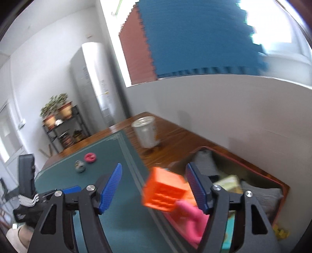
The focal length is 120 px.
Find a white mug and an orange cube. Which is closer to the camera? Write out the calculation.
White mug: pixel (146, 134), depth ≈ 41.6 cm
Orange cube: pixel (164, 191), depth ≈ 15.6 cm
Comparison: 15.6 < 41.6
Closer to the camera: orange cube
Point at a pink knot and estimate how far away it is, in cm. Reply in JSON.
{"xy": [191, 220], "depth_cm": 13.4}
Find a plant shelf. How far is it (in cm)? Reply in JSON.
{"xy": [60, 120], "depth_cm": 130.1}
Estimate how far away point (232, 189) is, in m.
0.127
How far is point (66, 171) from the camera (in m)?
0.463
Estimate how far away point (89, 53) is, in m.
1.057
